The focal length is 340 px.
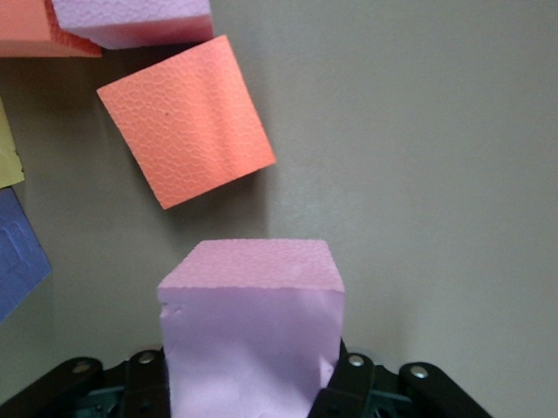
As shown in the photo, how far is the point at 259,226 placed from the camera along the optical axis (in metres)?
0.24

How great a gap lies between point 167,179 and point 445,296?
244 millimetres

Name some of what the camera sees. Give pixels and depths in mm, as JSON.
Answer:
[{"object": "tilted orange block", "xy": [185, 118], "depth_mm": 148}, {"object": "pink block", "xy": [251, 349], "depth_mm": 110}]

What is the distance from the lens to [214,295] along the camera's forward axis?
0.346 ft

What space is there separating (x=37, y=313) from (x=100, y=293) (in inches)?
1.80

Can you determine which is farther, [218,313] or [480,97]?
[480,97]

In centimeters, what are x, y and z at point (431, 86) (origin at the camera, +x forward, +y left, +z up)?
(22.1, -9.8, 8.3)

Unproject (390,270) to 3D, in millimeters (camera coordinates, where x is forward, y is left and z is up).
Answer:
(264, -85, -45)

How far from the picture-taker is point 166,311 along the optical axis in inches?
4.22

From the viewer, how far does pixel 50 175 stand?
204 mm

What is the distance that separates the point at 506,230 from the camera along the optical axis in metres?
0.27

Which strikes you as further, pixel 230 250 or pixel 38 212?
pixel 38 212

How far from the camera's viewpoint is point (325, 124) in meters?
0.22

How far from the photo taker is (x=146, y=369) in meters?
0.11

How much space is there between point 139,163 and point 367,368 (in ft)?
0.41

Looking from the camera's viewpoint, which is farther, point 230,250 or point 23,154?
point 23,154

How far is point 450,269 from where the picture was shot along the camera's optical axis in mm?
273

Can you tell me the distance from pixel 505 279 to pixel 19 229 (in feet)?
1.19
